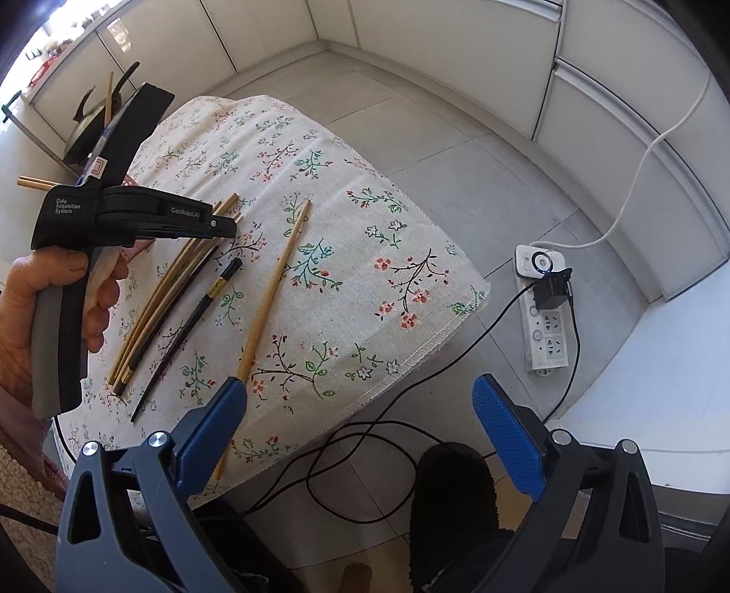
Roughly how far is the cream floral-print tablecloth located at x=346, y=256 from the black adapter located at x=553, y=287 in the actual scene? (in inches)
12 inches.

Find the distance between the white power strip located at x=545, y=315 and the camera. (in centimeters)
39 centimeters.

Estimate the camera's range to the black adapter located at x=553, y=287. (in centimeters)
34 centimeters.

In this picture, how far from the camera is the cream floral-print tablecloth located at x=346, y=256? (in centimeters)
21 centimeters.

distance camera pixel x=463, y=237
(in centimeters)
50 centimeters.

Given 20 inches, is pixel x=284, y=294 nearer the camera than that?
Yes.

